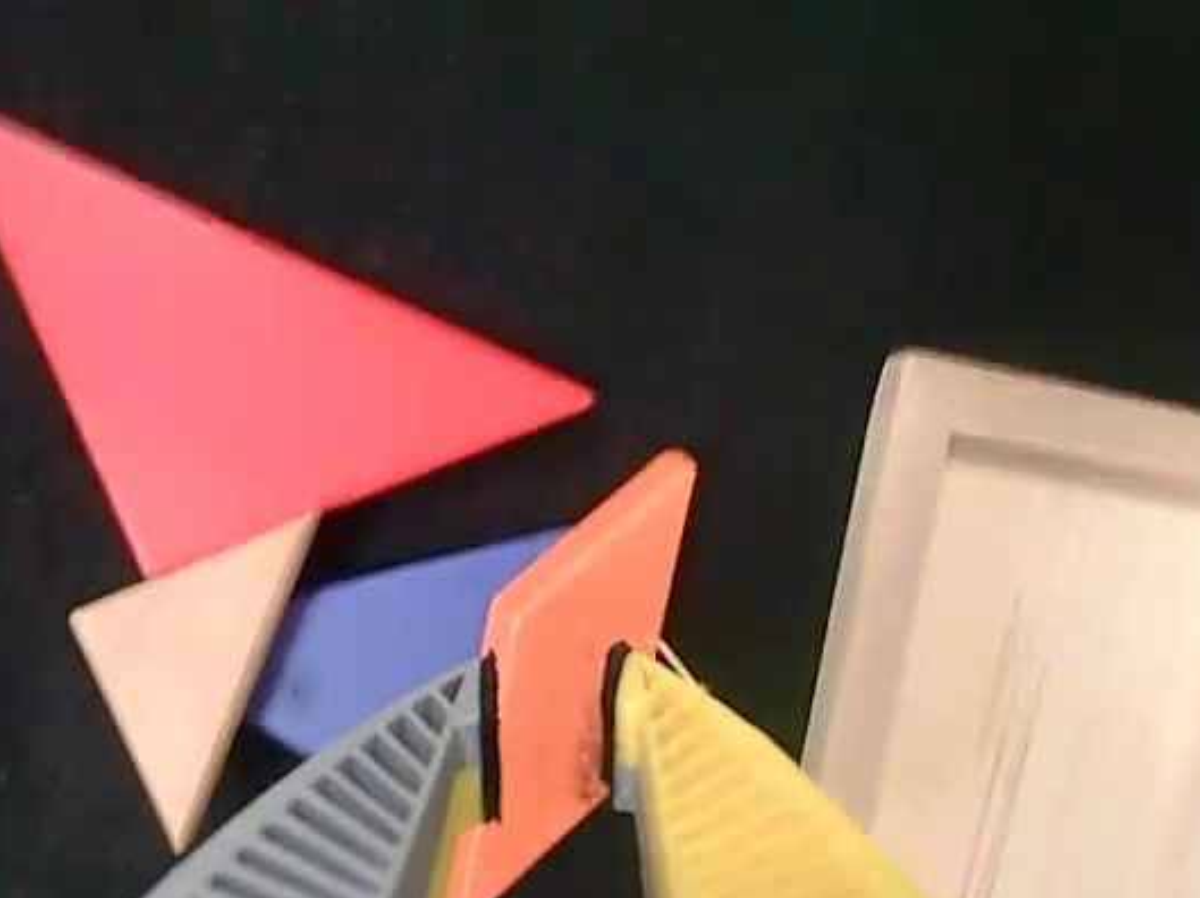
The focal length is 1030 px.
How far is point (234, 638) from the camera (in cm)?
13.6
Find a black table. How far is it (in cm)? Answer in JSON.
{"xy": [1028, 184], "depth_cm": 15.5}
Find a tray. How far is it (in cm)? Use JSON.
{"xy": [915, 454], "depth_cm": 15.5}
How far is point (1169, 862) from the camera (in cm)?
16.6
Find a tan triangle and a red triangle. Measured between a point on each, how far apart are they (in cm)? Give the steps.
Tan triangle: pixel (191, 658), depth ≈ 13.6 cm
Red triangle: pixel (237, 366), depth ≈ 13.9 cm
Difference across the image ≈ 3.9 cm
Depth difference = 13.9 - 13.6 = 0.3 cm
Straight-line distance = √(difference across the image² + depth difference²) = √(3.9² + 0.3²) = 3.9 cm
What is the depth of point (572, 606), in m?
0.14
